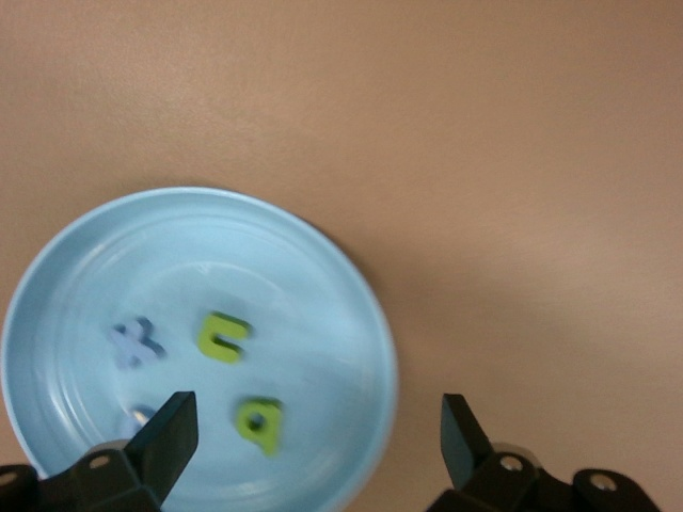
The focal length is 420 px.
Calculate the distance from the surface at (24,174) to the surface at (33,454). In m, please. 0.148
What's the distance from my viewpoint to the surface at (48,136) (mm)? 215
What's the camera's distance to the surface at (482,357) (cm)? 24.1
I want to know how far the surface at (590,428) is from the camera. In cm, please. 25.0
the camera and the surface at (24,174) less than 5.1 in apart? No
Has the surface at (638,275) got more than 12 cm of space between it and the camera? Yes
